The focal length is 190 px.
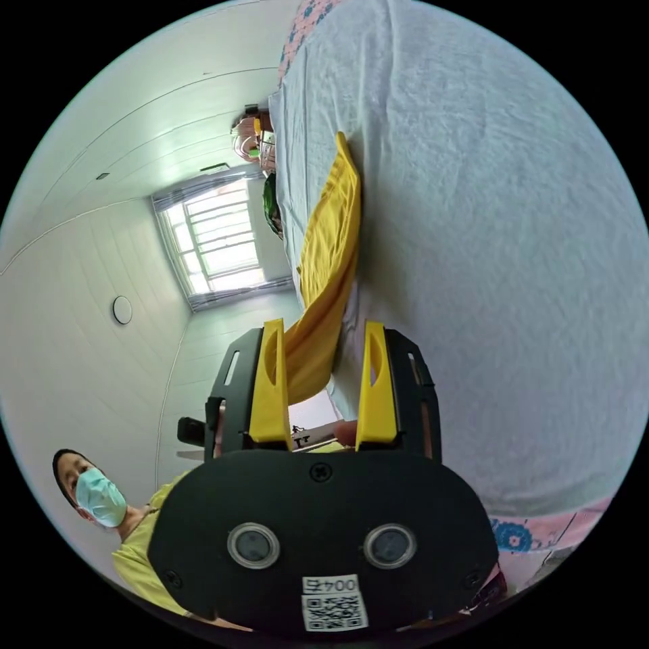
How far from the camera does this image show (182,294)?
3429 millimetres

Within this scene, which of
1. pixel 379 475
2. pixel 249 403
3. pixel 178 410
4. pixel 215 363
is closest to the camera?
pixel 379 475

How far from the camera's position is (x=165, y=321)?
270.1 centimetres

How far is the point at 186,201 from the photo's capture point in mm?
2377

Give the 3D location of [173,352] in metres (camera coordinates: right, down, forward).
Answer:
(-2.811, 0.421, 2.839)

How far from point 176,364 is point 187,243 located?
2.335 metres

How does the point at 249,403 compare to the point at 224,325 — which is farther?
the point at 224,325

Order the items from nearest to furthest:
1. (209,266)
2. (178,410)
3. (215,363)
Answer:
1. (178,410)
2. (215,363)
3. (209,266)

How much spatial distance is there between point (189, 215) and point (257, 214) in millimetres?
1343

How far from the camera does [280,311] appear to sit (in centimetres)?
378.6

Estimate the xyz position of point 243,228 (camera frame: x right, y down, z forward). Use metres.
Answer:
(-1.548, -1.939, 3.138)

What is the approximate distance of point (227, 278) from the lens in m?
3.725

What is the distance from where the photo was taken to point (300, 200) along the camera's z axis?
1.764 ft

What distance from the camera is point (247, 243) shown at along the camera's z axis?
3.384 meters

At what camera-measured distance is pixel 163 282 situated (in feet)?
8.848

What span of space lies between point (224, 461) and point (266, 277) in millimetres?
4331

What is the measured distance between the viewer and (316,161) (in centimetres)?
32.5

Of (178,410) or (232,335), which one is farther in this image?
(232,335)

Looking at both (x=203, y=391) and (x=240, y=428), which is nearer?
(x=240, y=428)

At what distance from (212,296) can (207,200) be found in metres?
2.049

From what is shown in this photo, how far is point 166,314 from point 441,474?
4.027 metres

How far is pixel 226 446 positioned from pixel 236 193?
152.57 inches

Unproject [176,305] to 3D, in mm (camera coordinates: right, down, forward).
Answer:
(-3014, -501, 3127)
